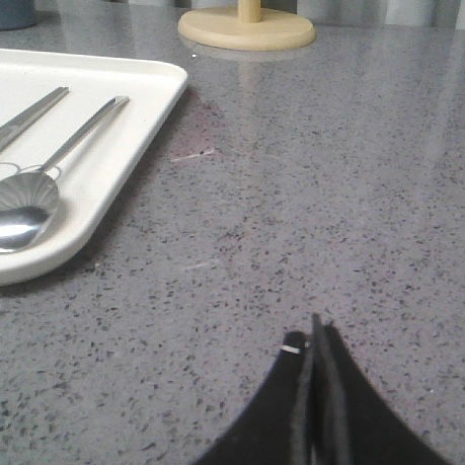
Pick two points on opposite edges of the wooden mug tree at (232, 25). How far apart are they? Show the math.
Real span ~ 14.3 cm
Endpoints: (178, 25), (311, 25)
Span in pixels = 311 - 178 = 133 px
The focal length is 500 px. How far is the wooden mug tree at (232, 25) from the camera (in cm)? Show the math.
Distance = focal length * real span / span in pixels = 500 * 14.3 / 133 = 53.8 cm
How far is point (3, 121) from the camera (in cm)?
32.6
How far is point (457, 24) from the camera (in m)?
0.653
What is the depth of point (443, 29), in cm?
63.6
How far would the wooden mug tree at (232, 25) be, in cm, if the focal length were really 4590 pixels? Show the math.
Distance = focal length * real span / span in pixels = 4590 * 14.3 / 133 = 493.5 cm
